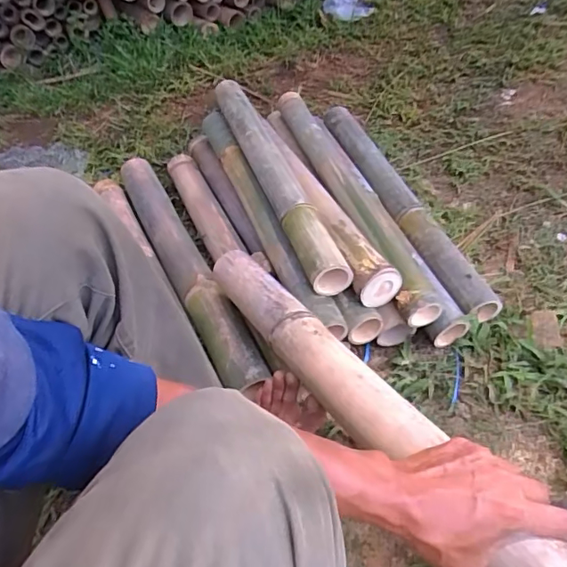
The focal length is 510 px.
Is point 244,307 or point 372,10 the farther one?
point 372,10

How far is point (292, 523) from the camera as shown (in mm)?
255

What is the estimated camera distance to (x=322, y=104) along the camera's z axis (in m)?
1.341

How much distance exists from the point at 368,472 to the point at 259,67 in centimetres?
134.0

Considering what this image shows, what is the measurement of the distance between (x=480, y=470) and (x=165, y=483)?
0.972 feet

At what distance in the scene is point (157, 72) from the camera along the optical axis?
1.493 metres

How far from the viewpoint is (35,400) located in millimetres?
287

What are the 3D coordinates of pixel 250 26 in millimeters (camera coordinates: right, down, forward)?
(-114, -893, 1719)

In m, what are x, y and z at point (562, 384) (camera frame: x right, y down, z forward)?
(0.392, 0.141, 0.742)

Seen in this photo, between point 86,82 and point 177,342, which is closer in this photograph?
point 177,342

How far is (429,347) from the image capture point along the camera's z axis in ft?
2.673

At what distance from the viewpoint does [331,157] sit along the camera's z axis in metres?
0.980

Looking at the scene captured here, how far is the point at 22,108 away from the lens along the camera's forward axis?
4.814 ft

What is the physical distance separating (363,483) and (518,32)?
62.20 inches

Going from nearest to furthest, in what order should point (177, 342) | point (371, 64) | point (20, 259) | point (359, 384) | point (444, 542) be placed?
point (20, 259) < point (444, 542) < point (177, 342) < point (359, 384) < point (371, 64)

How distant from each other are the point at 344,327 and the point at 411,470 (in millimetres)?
310

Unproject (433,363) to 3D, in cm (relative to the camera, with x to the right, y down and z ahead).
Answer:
(22.9, 12.1, 79.8)

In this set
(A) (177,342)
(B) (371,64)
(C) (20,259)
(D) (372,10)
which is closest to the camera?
(C) (20,259)

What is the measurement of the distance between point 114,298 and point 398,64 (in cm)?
130.4

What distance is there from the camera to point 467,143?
1.159 m

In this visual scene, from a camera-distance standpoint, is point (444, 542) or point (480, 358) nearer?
point (444, 542)

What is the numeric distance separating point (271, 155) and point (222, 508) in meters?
0.748

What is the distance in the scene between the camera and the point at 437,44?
1.508 m
